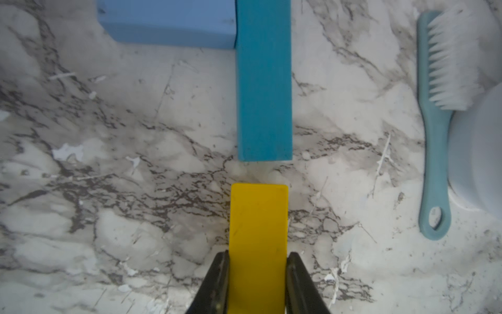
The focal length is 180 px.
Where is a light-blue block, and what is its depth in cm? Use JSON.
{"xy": [167, 24], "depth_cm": 8.2}
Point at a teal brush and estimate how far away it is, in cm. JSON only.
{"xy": [439, 136], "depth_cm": 13.5}
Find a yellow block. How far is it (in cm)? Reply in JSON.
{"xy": [258, 217], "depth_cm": 8.2}
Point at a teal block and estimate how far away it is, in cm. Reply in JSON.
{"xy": [264, 81], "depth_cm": 9.2}
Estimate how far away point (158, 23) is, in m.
0.081
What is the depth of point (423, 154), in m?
0.139
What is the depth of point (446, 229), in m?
0.146
